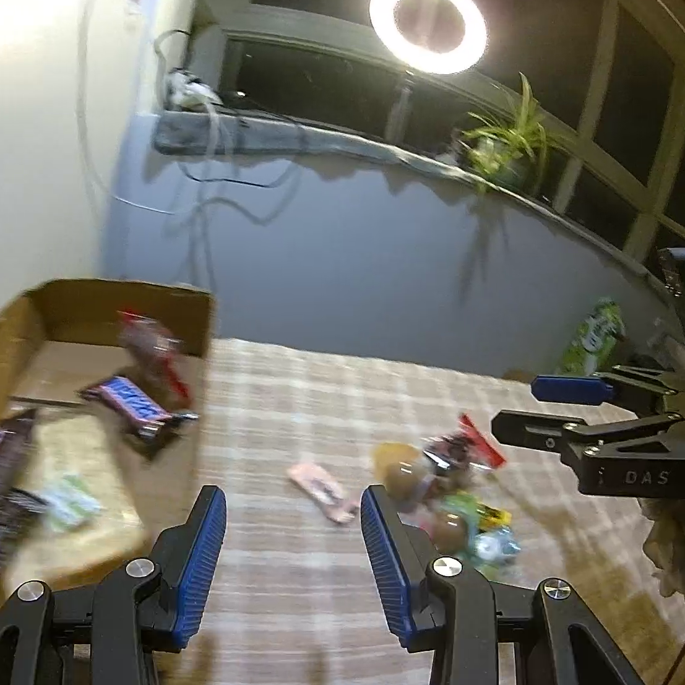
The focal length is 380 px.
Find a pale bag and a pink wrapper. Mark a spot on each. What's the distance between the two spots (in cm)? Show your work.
Pale bag: at (84, 455), depth: about 18.2 cm
Pink wrapper: at (323, 489), depth: about 24.1 cm
Difference across the image: about 13.5 cm
Depth difference = 24.1 - 18.2 = 5.9 cm
Distance = sqrt(difference across the image^2 + depth difference^2) = sqrt(13.5^2 + 5.9^2) = 14.7 cm
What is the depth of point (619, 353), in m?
0.74
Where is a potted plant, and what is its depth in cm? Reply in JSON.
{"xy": [510, 140], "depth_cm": 55.2}
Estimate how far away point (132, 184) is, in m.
0.56
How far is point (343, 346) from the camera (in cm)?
83.6
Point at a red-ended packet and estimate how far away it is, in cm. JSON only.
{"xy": [151, 351], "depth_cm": 24.7}
